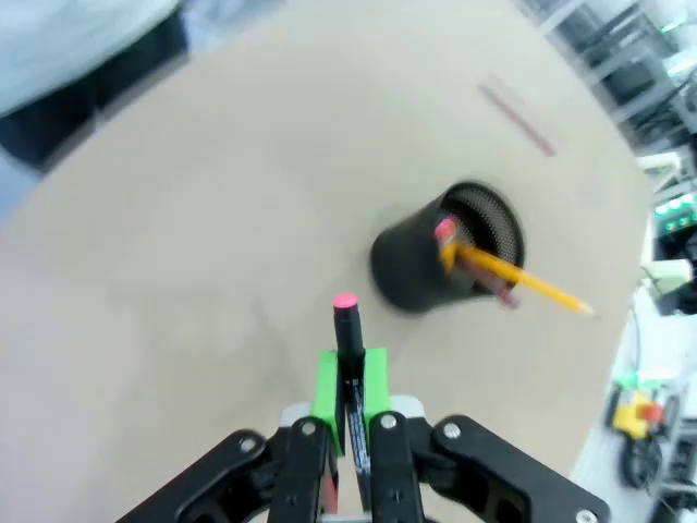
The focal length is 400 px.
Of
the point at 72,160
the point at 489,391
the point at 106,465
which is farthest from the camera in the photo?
the point at 489,391

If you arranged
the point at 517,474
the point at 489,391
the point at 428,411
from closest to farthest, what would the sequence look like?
the point at 517,474
the point at 428,411
the point at 489,391

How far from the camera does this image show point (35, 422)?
20.8cm

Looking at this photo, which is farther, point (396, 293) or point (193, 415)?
point (396, 293)

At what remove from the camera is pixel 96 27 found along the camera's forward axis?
332 mm

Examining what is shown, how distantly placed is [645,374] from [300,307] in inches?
28.75

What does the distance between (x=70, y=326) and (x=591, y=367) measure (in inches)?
21.61

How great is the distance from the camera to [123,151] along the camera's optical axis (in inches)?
10.73

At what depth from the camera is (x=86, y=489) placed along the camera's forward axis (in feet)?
0.69

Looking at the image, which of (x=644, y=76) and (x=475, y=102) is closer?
(x=475, y=102)

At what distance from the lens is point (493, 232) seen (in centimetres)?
29.2

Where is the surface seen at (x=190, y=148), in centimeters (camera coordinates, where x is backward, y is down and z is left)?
(-29.5, -9.9, 13.0)

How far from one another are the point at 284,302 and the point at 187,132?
163 mm

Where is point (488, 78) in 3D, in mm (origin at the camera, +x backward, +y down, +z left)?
(-452, -249, -182)

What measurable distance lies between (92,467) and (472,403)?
12.93 inches

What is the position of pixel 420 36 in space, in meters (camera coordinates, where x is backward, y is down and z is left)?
(-0.420, -0.286, -0.088)

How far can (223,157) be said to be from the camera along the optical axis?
0.30m

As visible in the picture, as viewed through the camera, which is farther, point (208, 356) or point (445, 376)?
point (445, 376)

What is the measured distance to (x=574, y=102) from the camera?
0.53 m

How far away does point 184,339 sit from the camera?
0.878ft

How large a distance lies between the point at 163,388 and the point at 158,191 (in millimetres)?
149

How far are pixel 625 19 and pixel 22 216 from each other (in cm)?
298.8

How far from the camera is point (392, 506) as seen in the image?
0.08m
